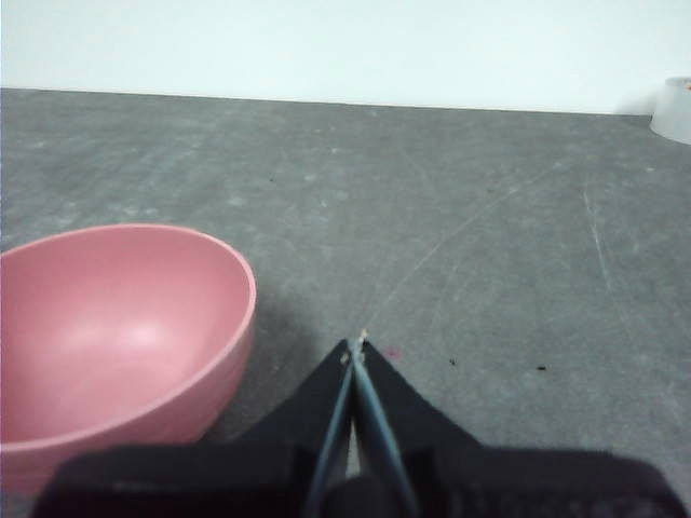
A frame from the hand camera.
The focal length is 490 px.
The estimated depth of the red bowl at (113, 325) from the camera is 0.281 metres.
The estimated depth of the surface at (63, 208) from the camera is 0.447 metres.
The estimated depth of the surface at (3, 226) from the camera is 0.419 metres.
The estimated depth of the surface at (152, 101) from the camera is 0.733 metres.
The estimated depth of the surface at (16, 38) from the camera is 0.734 metres.
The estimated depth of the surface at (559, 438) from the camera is 0.253 metres.
